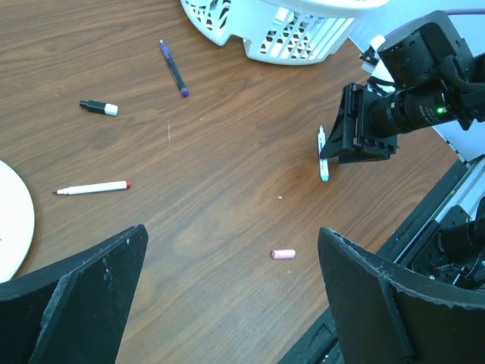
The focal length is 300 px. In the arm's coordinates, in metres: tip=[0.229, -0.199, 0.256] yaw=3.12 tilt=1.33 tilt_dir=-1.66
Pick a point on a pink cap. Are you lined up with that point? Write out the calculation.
Pink cap: at (283, 254)
Where the gripper would land if lowered straight down: (180, 293)
Gap right in the image ~ 0.133 m
Gap up in the image ~ 0.055 m
Image right, in the arm's axes = (cos(yaw), sin(yaw)) = (cos(3.12), sin(3.12)) = (-1.000, 0.022)
Image up, in the arm's axes = (-sin(yaw), cos(yaw)) = (-0.022, -1.000)
Move = gap right * image right + gap up * image up = 0.133 * (-1.000, 0.022) + 0.055 * (-0.022, -1.000) = (-0.134, -0.052) m
Goal = tip + move = (0.229, -0.199) + (-0.134, -0.052) = (0.095, -0.251) m
Distance to move = sqrt((-0.134)**2 + (-0.052)**2) = 0.144 m
Lined up (within 0.02 m)? 0.144 >= 0.02, so no
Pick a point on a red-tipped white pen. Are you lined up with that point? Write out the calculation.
Red-tipped white pen: at (96, 187)
Where the gripper would land if lowered straight down: (180, 293)
Gap right in the image ~ -0.119 m
Gap up in the image ~ 0.117 m
Image right, in the arm's axes = (cos(yaw), sin(yaw)) = (cos(3.12), sin(3.12)) = (-1.000, 0.022)
Image up, in the arm's axes = (-sin(yaw), cos(yaw)) = (-0.022, -1.000)
Move = gap right * image right + gap up * image up = -0.119 * (-1.000, 0.022) + 0.117 * (-0.022, -1.000) = (0.116, -0.120) m
Goal = tip + move = (0.229, -0.199) + (0.116, -0.120) = (0.345, -0.319) m
Distance to move = sqrt(0.116**2 + (-0.120)**2) = 0.167 m
Lined up (within 0.02 m)? 0.167 >= 0.02, so no
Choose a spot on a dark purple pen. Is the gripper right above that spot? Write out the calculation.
Dark purple pen: at (173, 68)
Where the gripper would land if lowered straight down: (180, 293)
Gap right in the image ~ -0.049 m
Gap up in the image ~ 0.346 m
Image right, in the arm's axes = (cos(yaw), sin(yaw)) = (cos(3.12), sin(3.12)) = (-1.000, 0.022)
Image up, in the arm's axes = (-sin(yaw), cos(yaw)) = (-0.022, -1.000)
Move = gap right * image right + gap up * image up = -0.049 * (-1.000, 0.022) + 0.346 * (-0.022, -1.000) = (0.041, -0.347) m
Goal = tip + move = (0.229, -0.199) + (0.041, -0.347) = (0.270, -0.546) m
Distance to move = sqrt(0.041**2 + (-0.347)**2) = 0.349 m
Lined up (within 0.02 m)? 0.349 >= 0.02, so no
